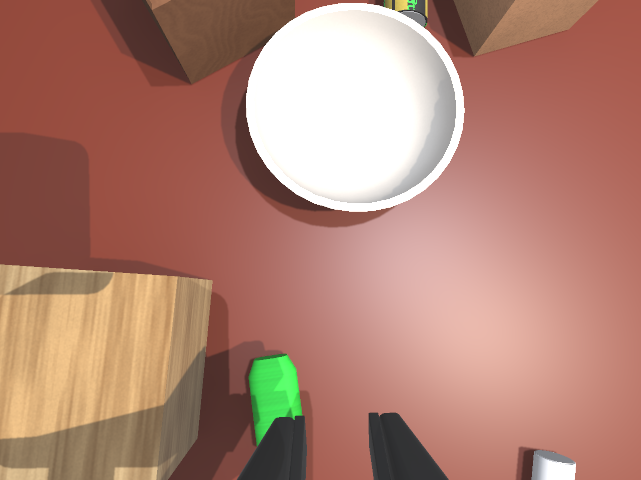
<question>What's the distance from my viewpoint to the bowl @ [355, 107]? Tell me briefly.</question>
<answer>Relative to the camera, the bowl @ [355, 107] sits at a depth of 18.4 cm.</answer>
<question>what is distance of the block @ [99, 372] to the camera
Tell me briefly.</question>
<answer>Looking through the camera, the block @ [99, 372] is about 12.4 cm away.</answer>
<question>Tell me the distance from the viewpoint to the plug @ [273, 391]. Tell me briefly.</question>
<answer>From the lens, the plug @ [273, 391] is about 16.1 cm away.</answer>
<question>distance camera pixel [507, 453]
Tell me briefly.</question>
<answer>The distance between the lens and pixel [507, 453] is 17.4 cm.</answer>
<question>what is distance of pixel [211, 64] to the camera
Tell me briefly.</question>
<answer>The z-distance from the camera to pixel [211, 64] is 18.1 cm.</answer>
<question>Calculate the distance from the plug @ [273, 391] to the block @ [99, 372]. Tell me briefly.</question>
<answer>The actual distance between the plug @ [273, 391] and the block @ [99, 372] is close to 6.2 cm.</answer>
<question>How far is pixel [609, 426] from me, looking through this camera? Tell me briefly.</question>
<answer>Pixel [609, 426] lies at roughly 17.7 cm from the camera.</answer>
